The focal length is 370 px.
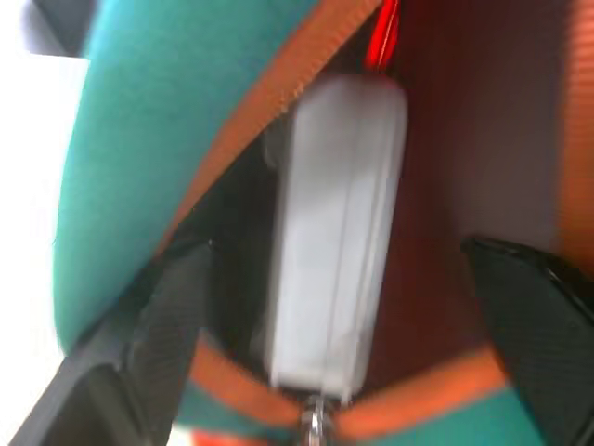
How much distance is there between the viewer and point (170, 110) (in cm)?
6.3

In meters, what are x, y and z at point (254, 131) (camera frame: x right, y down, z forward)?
(-0.008, -0.017, 0.067)

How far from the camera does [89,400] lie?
0.177ft

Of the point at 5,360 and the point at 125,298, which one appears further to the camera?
the point at 5,360

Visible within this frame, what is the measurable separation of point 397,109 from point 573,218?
0.044 metres

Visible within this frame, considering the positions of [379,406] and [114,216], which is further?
[379,406]

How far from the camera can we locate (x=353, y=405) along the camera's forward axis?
10.6 centimetres

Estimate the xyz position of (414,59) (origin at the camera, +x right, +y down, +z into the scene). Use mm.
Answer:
(34, -49, 107)

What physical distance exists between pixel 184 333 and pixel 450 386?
6.7 centimetres

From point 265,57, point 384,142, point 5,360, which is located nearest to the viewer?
point 265,57

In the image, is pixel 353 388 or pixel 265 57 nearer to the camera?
pixel 265 57

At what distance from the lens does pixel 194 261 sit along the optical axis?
8.6 centimetres

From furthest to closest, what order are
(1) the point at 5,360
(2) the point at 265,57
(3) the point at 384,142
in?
(1) the point at 5,360 > (3) the point at 384,142 > (2) the point at 265,57

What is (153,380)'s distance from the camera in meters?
0.066

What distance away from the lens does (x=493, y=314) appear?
84mm

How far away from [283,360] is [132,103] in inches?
2.99

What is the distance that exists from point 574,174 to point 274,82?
6.0cm

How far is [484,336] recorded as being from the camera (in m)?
0.093

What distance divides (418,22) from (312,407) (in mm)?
115

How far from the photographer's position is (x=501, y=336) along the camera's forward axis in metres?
0.082

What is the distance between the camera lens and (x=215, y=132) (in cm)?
6.6

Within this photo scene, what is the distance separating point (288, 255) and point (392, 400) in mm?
51

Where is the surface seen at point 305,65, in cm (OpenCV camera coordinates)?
(0.1, -2.7, 6.2)
